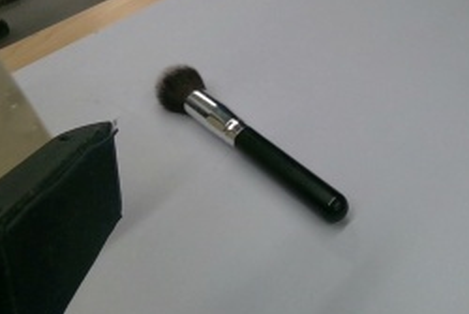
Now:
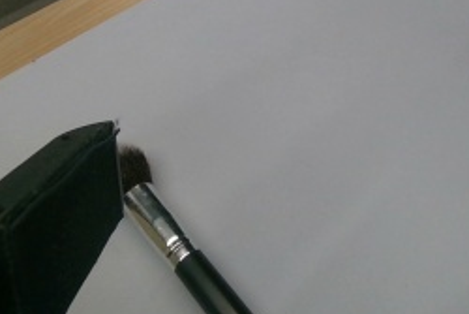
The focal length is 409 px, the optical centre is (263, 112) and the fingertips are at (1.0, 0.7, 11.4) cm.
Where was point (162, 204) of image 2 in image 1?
[218, 100]
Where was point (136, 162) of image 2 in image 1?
[187, 77]
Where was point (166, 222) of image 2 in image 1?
[223, 110]
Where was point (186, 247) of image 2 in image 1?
[242, 125]
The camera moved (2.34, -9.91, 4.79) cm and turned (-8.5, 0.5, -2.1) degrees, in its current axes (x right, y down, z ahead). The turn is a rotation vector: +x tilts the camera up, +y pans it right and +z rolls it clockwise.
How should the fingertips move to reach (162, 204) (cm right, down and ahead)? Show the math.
Same point in image 1: (218, 100)
Lens distortion: small
Corrected for the turn = (218, 100) rotated by (8.5, -0.5, 2.1) degrees = (215, 37)
Disparity in y = 37 - 204 = -167 px
Pixels from centre = 37 - 112 = -75 px
Depth = (focal length * move down - pixels from centre * move ahead) / disparity = (409 * (-9.91) - (-75) * 4.79) / (-167) = (-4053.19 - (-359.25)) / (-167) = -3693.94 / (-167) = 22.1 cm
Right of the camera = (x - centre x) * depth / focal length = (162 - 263) * 22.1 / 409 = -5.5 cm
Down from the camera = (y - centre y) * depth / focal length = (204 - 112) * 22.1 / 409 = 5.0 cm
From the fingertips = (right, down, depth) - fingertips = (-5.5, 5.0, 22.1) - (1.0, 0.7, 11.4) = (-6.5, 4.3, 10.7) cm
Between the fingers? no
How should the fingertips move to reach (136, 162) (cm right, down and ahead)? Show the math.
Same point in image 1: (187, 77)
Lens distortion: small
Corrected for the turn = (187, 77) rotated by (8.5, -0.5, 2.1) degrees = (184, 12)
Disparity in y = 12 - 162 = -150 px
Pixels from centre = 12 - 112 = -100 px
Depth = (focal length * move down - pixels from centre * move ahead) / disparity = (409 * (-9.91) - (-100) * 4.79) / (-150) = (-4053.19 - (-479)) / (-150) = -3574.19 / (-150) = 23.8 cm
Right of the camera = (x - centre x) * depth / focal length = (136 - 263) * 23.8 / 409 = -7.4 cm
Down from the camera = (y - centre y) * depth / focal length = (162 - 112) * 23.8 / 409 = 2.9 cm
From the fingertips = (right, down, depth) - fingertips = (-7.4, 2.9, 23.8) - (1.0, 0.7, 11.4) = (-8.4, 2.2, 12.4) cm
Between the fingers? no
